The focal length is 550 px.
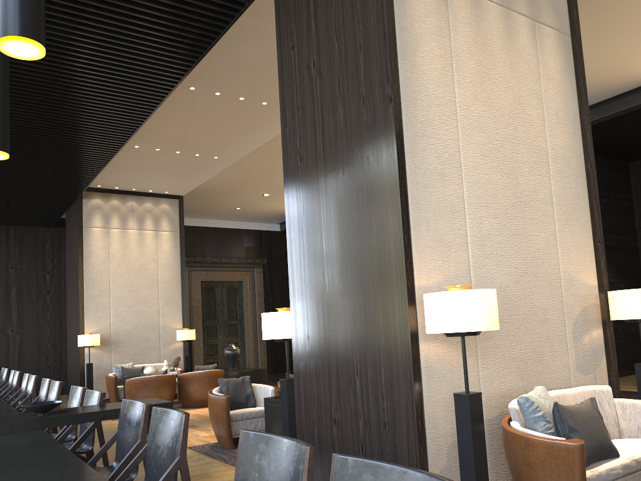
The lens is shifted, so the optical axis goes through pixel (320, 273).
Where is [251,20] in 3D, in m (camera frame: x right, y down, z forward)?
(-0.67, -2.45, 5.39)

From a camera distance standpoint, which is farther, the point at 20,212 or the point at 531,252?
the point at 20,212

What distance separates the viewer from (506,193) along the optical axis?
12.2ft

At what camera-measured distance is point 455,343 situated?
3288 millimetres

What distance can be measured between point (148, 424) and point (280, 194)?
9.76 m

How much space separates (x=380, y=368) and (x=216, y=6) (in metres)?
3.41

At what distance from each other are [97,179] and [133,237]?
1386 mm

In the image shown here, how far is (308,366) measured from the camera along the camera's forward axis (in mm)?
3907

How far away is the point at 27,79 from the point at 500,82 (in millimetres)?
4811

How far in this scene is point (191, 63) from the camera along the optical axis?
18.6ft

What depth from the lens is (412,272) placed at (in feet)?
10.4

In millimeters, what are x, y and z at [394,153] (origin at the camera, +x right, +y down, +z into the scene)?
(423, -690, 3184)

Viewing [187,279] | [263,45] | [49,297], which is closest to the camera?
[263,45]

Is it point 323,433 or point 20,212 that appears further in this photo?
point 20,212

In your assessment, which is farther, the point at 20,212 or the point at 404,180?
the point at 20,212

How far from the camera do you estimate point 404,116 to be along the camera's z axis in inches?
129

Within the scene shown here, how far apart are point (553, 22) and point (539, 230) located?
1.72m

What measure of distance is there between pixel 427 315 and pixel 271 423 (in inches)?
119

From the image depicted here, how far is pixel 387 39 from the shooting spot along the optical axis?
324 cm

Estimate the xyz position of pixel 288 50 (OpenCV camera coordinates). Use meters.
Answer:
(-0.24, -1.68, 4.17)

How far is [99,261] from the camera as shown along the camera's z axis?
10.8m

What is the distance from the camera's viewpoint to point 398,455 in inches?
123

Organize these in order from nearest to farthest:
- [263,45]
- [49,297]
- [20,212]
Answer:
[263,45]
[20,212]
[49,297]
